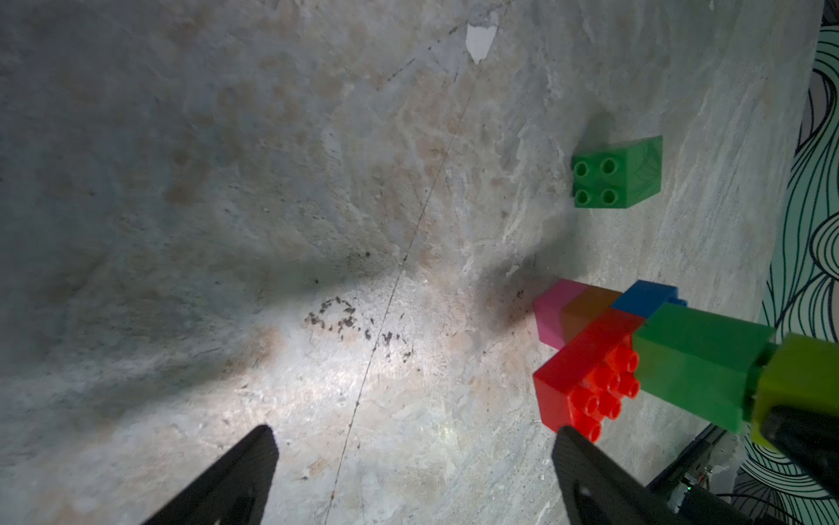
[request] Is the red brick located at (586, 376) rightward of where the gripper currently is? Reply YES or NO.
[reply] YES
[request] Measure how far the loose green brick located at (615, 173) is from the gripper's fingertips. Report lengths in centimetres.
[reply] 17.0 cm
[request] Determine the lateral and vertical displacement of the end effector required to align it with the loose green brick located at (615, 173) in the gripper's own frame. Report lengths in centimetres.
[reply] right by 11.6 cm; up by 5.7 cm
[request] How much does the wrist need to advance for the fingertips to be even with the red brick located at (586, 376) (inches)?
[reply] 1.3 in
